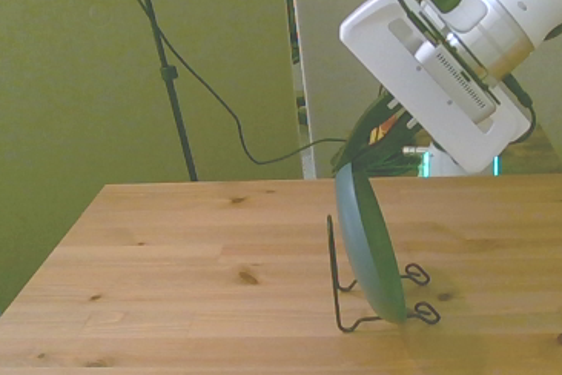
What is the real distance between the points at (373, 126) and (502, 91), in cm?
13.2
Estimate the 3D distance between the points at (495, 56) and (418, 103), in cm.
8.5
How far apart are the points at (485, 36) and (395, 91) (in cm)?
9.8
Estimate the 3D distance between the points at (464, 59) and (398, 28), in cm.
6.7
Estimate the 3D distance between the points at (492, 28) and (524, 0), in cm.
3.5
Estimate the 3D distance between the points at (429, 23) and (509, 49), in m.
0.07
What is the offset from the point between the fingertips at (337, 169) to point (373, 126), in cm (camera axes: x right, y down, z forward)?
3.8, -4.0, -2.9
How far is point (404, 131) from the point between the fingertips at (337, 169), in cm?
8.2
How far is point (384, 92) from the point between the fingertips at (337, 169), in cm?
9.5
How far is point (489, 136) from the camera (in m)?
0.60
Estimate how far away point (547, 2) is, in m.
0.53
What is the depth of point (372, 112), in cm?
59.6
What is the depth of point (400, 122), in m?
0.60
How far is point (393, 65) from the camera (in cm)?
56.7
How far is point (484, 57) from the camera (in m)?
0.54
